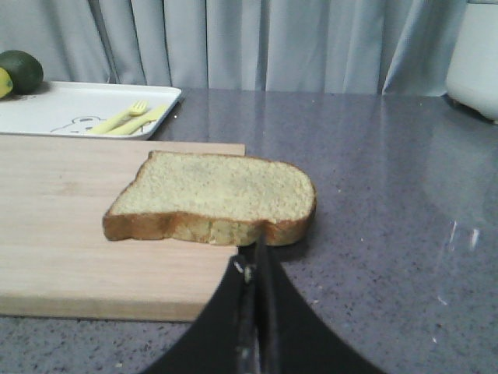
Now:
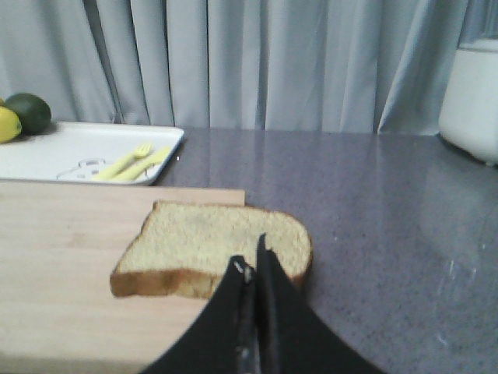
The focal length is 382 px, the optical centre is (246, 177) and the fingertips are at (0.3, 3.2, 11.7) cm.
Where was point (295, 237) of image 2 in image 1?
[298, 185]
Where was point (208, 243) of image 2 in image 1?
[206, 189]
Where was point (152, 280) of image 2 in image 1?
[147, 224]
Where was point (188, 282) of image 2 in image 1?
[185, 225]
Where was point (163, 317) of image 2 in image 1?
[159, 259]
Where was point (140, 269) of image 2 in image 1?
[134, 212]
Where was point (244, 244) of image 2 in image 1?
[244, 190]
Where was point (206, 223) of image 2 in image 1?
[204, 171]
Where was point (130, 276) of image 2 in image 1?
[124, 219]
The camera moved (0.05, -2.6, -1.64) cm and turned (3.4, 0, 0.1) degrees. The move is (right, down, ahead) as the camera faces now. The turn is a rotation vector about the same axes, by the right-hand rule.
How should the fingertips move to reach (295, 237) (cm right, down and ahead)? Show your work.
Same point in image 1: (298, 185)
Lens distortion: small
With the camera's turn undone = (298, 185) rotated by (-3.4, 0, -0.1) degrees = (298, 208)
Shift in y = 208 - 237 = -29 px
Pixels from centre = 208 - 177 = 31 px
Depth = (focal length × move down - pixels from centre × move ahead) / shift = (382 × (-2.6) - 31 × (-1.64)) / (-29) = (-993.2 - (-50.84)) / (-29) = -942.36 / (-29) = 32.5 cm
Right of the camera = (x - centre x) × depth / focal length = (295 - 246) × 32.5 / 382 = 4.2 cm
Down from the camera = (y - centre y) × depth / focal length = (237 - 177) × 32.5 / 382 = 5.1 cm
Offset = (right, down, depth) - fingertips = (4.2, 5.1, 32.5) - (0.3, 3.2, 11.7) = (3.9, 1.9, 20.8) cm
Is that point where the fingertips would close? no
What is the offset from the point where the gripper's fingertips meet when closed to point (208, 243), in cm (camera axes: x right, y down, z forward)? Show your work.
Same point in image 1: (206, 189)
Lens distortion: small
With the camera's turn undone = (206, 189) rotated by (-3.4, 0, -0.1) degrees = (206, 212)
Shift in y = 212 - 243 = -31 px
Pixels from centre = 212 - 177 = 35 px
Depth = (focal length × move down - pixels from centre × move ahead) / shift = (382 × (-2.6) - 35 × (-1.64)) / (-31) = (-993.2 - (-57.4)) / (-31) = -935.8 / (-31) = 30.2 cm
Right of the camera = (x - centre x) × depth / focal length = (208 - 246) × 30.2 / 382 = -3.0 cm
Down from the camera = (y - centre y) × depth / focal length = (243 - 177) × 30.2 / 382 = 5.2 cm
Offset = (right, down, depth) - fingertips = (-3.0, 5.2, 30.2) - (0.3, 3.2, 11.7) = (-3.3, 2.0, 18.5) cm
Is that point where the fingertips would close? no
